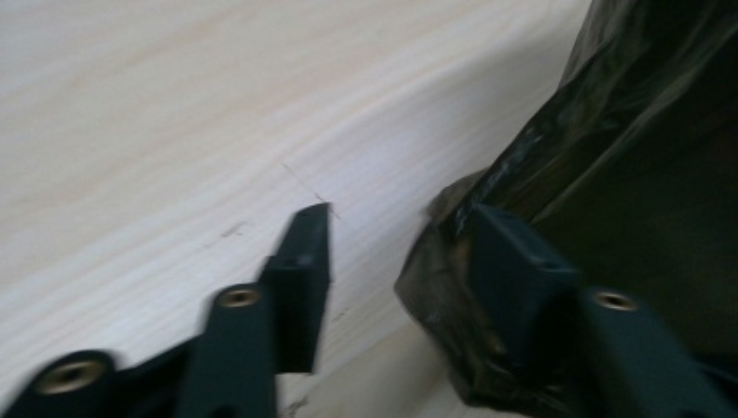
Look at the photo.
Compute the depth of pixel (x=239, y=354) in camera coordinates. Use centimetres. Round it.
It's 6 centimetres away.

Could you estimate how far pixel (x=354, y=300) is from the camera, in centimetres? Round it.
17 centimetres.

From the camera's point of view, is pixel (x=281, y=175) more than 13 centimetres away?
yes

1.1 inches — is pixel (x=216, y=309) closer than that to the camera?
no

